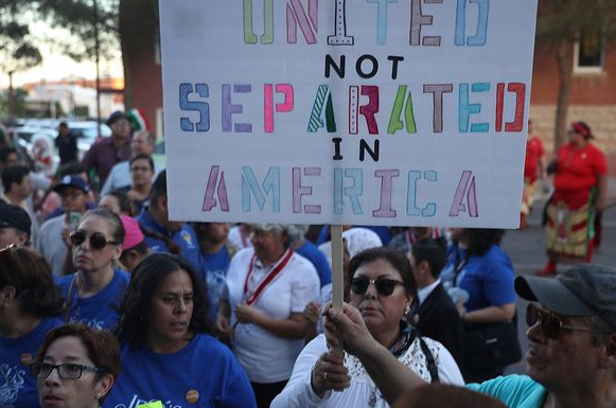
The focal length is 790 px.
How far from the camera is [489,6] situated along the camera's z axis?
2365 millimetres

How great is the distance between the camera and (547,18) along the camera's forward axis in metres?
20.0

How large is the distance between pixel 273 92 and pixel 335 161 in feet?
0.96

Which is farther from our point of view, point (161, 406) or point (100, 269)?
point (100, 269)

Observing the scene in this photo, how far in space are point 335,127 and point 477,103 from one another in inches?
17.6

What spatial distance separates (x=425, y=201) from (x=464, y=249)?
2.46 meters

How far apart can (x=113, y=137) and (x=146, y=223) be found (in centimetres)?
450

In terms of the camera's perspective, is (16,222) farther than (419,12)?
Yes

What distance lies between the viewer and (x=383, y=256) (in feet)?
10.2

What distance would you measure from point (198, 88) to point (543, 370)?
53.0 inches

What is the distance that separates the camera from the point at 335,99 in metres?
2.48

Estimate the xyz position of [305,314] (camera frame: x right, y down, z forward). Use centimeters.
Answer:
(-1, 62, 439)

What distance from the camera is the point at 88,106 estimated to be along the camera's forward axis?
57.2 meters

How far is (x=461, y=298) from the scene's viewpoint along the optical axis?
462 cm

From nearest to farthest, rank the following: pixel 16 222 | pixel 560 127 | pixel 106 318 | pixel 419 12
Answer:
pixel 419 12 < pixel 106 318 < pixel 16 222 < pixel 560 127

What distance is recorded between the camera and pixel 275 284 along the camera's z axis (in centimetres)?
445

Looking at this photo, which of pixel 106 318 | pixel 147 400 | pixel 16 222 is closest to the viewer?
pixel 147 400

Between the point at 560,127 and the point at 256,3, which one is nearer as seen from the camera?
the point at 256,3

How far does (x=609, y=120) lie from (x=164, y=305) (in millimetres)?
22342

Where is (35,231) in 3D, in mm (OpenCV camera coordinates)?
(-2134, 217, 6238)

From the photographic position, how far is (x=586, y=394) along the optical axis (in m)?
2.17

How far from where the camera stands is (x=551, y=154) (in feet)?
77.4

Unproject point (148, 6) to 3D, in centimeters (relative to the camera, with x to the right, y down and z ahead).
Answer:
(-444, -551, 2225)
